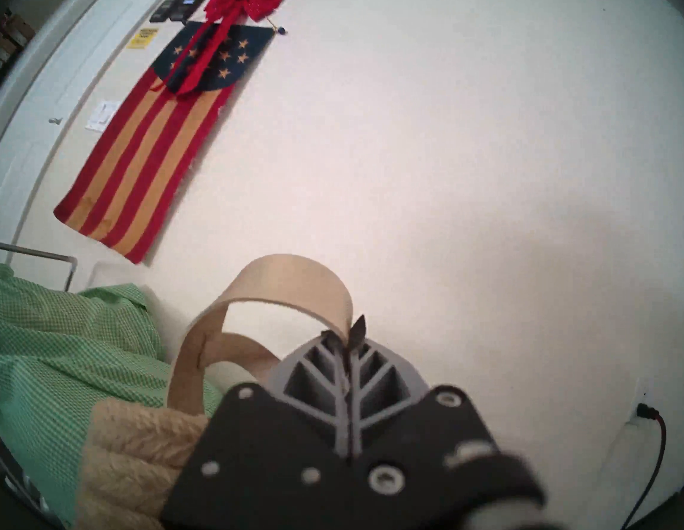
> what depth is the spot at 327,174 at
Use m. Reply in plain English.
The spot at 327,174 is at a depth of 0.618 m.
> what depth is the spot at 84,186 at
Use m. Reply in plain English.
The spot at 84,186 is at a depth of 0.662 m.
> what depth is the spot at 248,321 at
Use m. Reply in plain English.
The spot at 248,321 is at a depth of 0.576 m.
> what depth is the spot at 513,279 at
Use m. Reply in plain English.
The spot at 513,279 is at a depth of 0.539 m.
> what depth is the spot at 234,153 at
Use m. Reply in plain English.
The spot at 234,153 is at a depth of 0.652 m.
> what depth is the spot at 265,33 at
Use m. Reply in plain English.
The spot at 265,33 is at a depth of 0.717 m.
